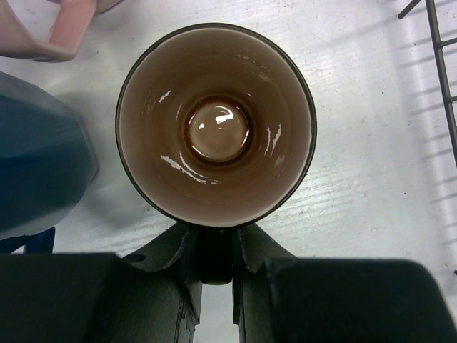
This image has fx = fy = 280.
How wide is the dark brown cup at x=215, y=125, for grasping purposes? Answer in cm. Tell me briefly.
Answer:
Just about 7.0 centimetres.
Which is closer: the pink cup at x=68, y=29, the dark brown cup at x=215, y=125? Answer in a sentence.
Answer:
The closer one is the pink cup.
depth of the blue cup at x=43, y=172
Answer in cm. Answer in a sentence.
Answer:
The camera is 10.0 centimetres from the blue cup at x=43, y=172.
